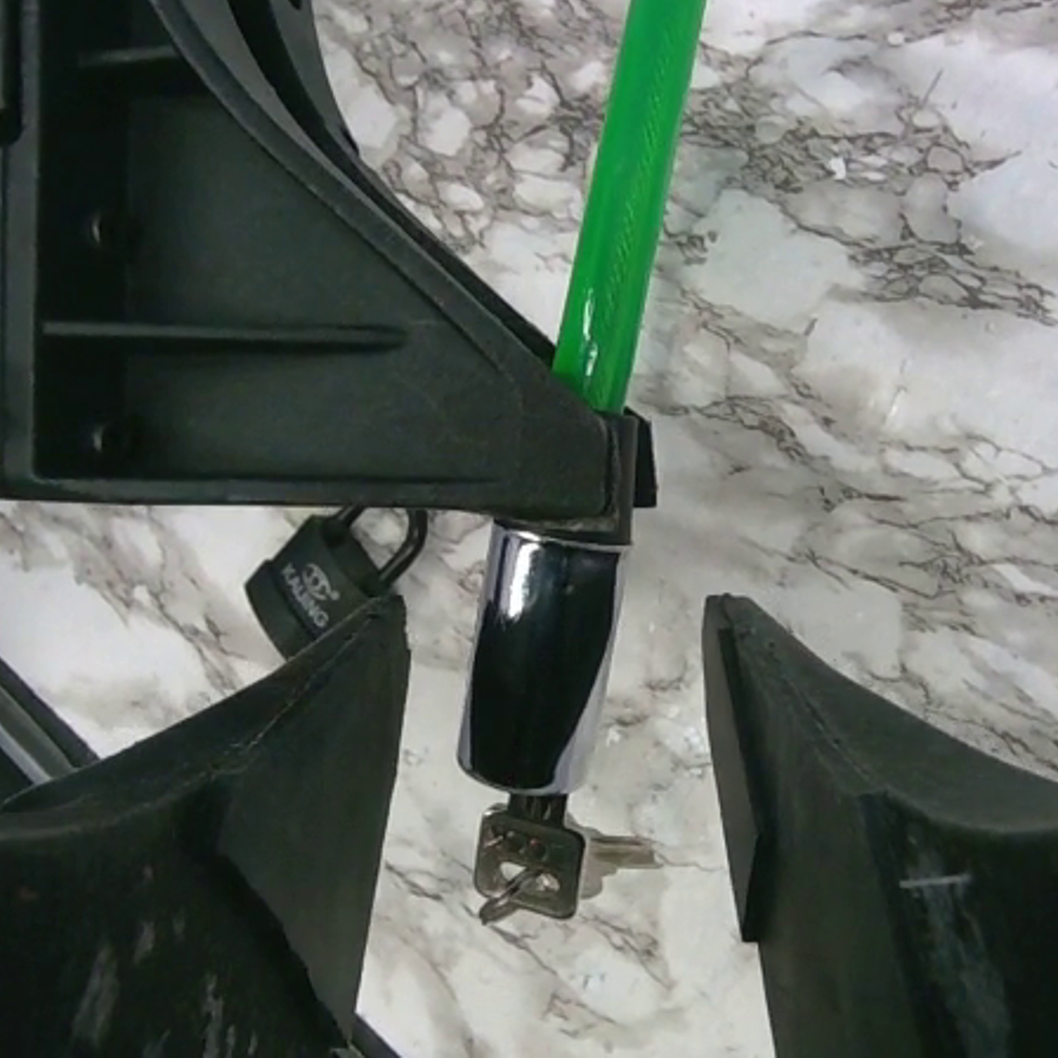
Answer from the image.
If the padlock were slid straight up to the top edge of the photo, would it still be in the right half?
No.

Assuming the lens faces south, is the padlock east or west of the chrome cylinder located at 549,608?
East.

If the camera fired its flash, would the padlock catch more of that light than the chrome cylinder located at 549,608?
No.

